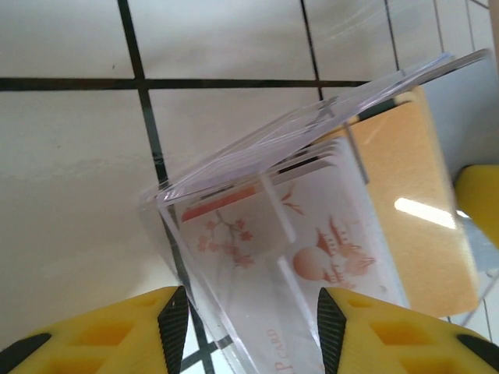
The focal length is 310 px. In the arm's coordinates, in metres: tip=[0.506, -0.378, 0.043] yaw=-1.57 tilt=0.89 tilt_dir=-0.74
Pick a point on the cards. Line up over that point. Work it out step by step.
Cards: pixel (327, 241)
Spot straight below the gripper: (226, 294)
Gap right in the picture ≈ 0.017 m
Gap up in the picture ≈ 0.018 m
Picture right, in the arm's axes = (cos(yaw), sin(yaw)) = (cos(-1.57), sin(-1.57)) = (0.001, -1.000)
Picture up, in the arm's axes = (-sin(yaw), cos(yaw)) = (1.000, 0.001)
Move = gap right × picture right + gap up × picture up = 0.017 × (0.001, -1.000) + 0.018 × (1.000, 0.001) = (0.018, -0.017) m
Target = tip + move = (0.506, -0.378) + (0.018, -0.017) = (0.524, -0.395) m
Distance to move = √(0.018² + (-0.017)²) = 0.025 m
Lined up to begin with (within 0.02 m)? 0.025 ≥ 0.02, so no
